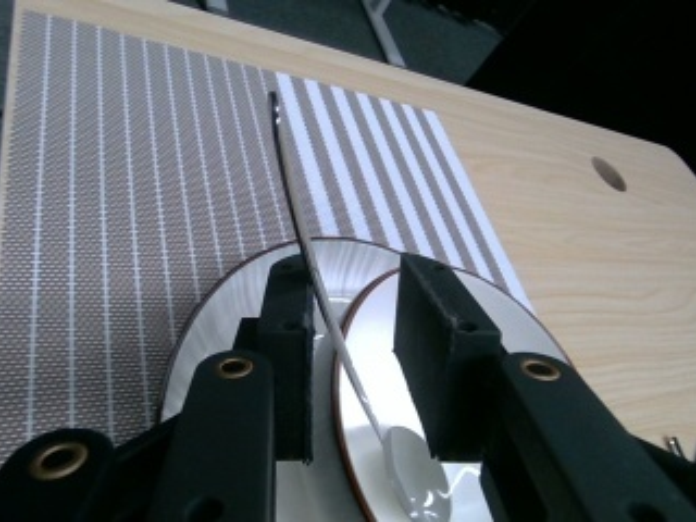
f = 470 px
- front-most of the placemat seen at [103, 164], the spot at [257, 38]: the placemat seen at [103, 164]
- sensor-to-spot at [331, 490] distance: 13cm
- true distance the placemat seen at [103, 164] to the spot at [331, 490]: 18cm
- the spot at [257, 38] to the spot at [392, 425] dist: 29cm
- distance camera to the spot at [392, 425]: 17cm
- the spot at [16, 438] camera range: 15cm
